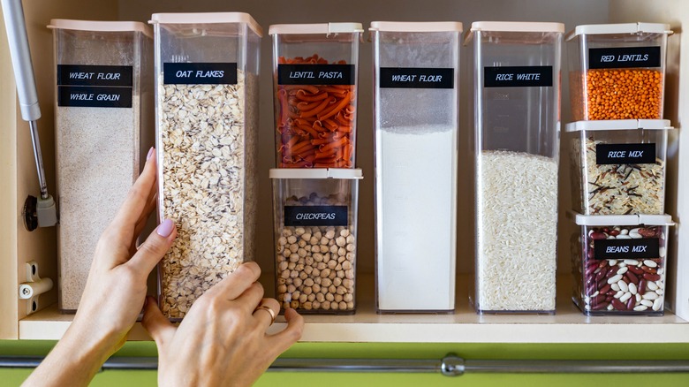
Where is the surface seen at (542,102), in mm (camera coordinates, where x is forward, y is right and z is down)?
(864, 282, -129)

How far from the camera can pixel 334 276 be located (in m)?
0.88

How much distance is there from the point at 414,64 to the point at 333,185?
0.68 ft

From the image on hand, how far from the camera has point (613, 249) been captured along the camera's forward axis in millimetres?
856

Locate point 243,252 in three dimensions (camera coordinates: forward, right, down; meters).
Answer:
(0.82, -0.14, 0.08)

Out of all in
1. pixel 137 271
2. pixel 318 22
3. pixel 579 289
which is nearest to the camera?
pixel 137 271

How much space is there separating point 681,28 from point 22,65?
2.91ft

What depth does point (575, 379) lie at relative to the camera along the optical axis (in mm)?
1239

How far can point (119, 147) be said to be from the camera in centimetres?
86

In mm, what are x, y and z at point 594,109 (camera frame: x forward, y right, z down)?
(853, 352, -119)

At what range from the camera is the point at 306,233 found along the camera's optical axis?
86cm

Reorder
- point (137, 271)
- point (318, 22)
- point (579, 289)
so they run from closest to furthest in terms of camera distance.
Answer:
point (137, 271), point (579, 289), point (318, 22)

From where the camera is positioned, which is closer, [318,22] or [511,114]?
[511,114]

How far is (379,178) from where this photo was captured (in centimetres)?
86

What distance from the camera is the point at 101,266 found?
2.57 feet

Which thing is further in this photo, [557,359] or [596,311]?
[557,359]

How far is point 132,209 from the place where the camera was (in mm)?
801

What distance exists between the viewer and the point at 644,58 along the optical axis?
85 centimetres

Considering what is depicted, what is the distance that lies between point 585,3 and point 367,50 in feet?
1.36

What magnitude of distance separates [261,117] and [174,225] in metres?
0.39

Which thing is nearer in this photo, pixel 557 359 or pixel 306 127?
pixel 306 127

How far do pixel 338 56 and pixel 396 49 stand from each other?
0.08 meters

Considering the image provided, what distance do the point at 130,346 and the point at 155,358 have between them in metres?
0.08
